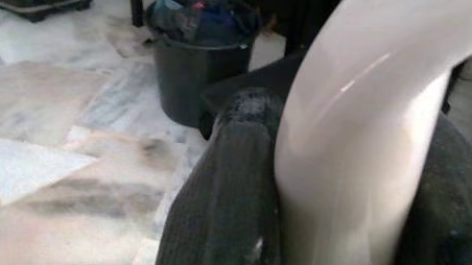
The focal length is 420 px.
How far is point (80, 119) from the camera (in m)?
1.051
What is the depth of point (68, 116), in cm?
105.3
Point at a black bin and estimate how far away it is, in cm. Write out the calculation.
Location: (204, 31)
Endpoints: (156, 65), (252, 48)
Apparent size = sqrt((252 - 156)^2 + (65 - 48)^2) = 97 px
Actual size: about 23.2 cm
Depth = focal length * actual size / apparent size = 420 * 23.2 / 97 = 100.5 cm
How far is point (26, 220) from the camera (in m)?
0.829
